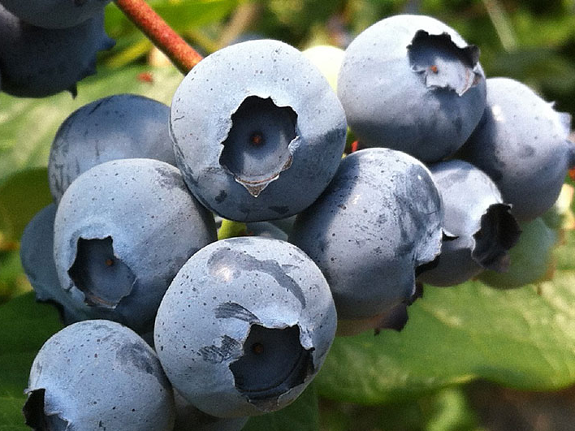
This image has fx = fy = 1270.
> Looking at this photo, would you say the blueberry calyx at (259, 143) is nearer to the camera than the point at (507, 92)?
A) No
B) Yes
B) Yes
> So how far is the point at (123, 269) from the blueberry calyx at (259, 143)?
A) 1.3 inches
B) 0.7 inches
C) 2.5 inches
B) 0.7 inches
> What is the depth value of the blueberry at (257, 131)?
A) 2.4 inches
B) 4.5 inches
B) 4.5 inches
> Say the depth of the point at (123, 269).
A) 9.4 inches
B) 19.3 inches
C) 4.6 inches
C) 4.6 inches
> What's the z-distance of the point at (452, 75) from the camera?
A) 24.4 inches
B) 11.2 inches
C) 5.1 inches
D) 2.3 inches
C) 5.1 inches
